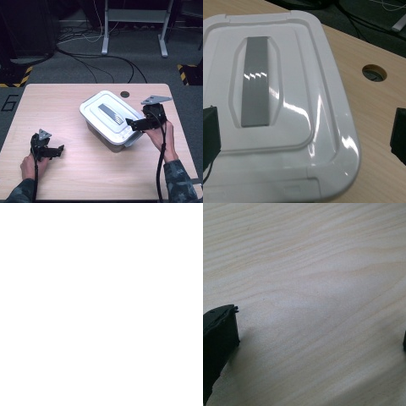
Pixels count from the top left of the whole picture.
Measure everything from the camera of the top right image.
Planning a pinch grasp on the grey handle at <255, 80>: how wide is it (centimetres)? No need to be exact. 3
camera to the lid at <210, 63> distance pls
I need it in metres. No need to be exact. 0.21
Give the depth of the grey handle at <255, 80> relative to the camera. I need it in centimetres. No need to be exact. 19
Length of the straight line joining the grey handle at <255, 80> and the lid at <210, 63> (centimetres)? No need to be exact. 6
